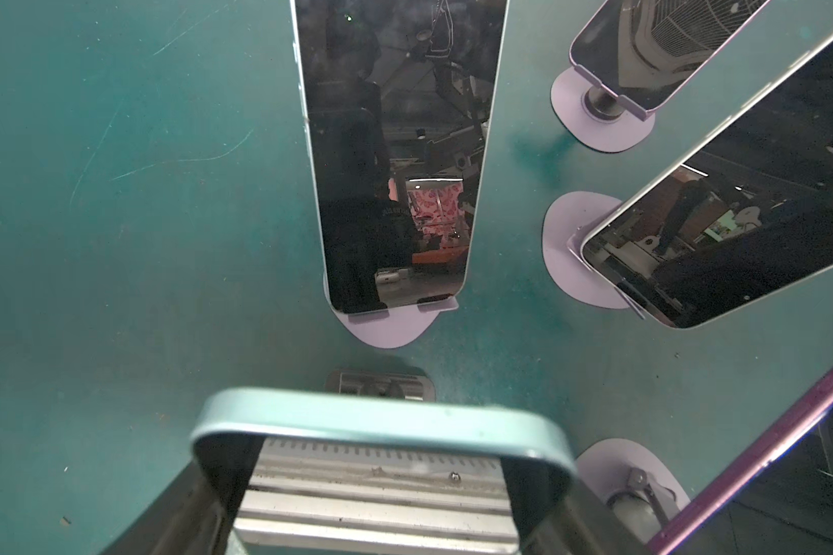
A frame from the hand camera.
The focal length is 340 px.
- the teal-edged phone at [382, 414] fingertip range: 42mm.
